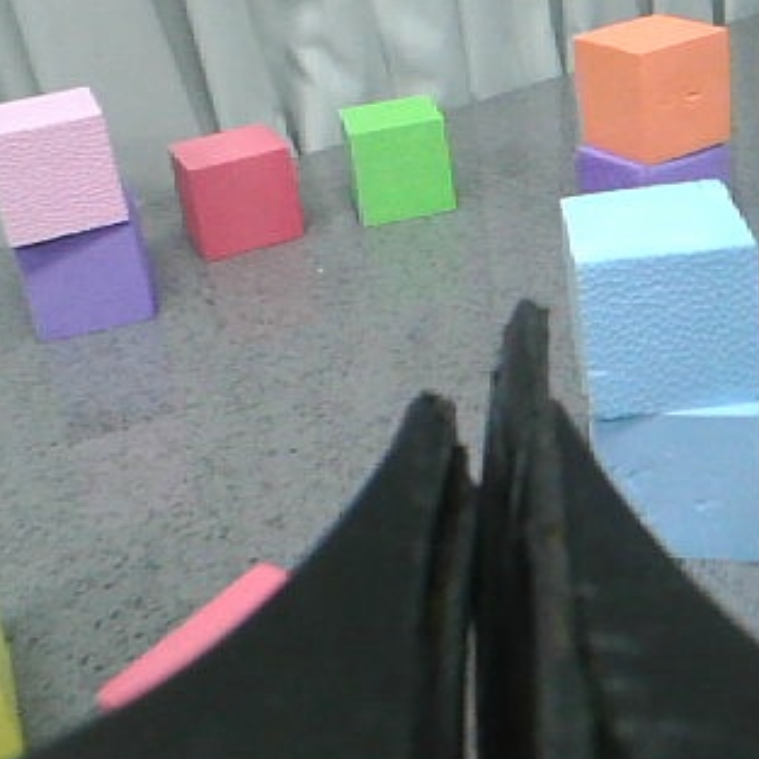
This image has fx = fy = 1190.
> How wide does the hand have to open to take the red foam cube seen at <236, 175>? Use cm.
approx. 6.8 centimetres
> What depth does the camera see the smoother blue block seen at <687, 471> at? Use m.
approx. 0.412 metres
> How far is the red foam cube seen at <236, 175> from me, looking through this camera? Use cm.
approx. 70.7 centimetres
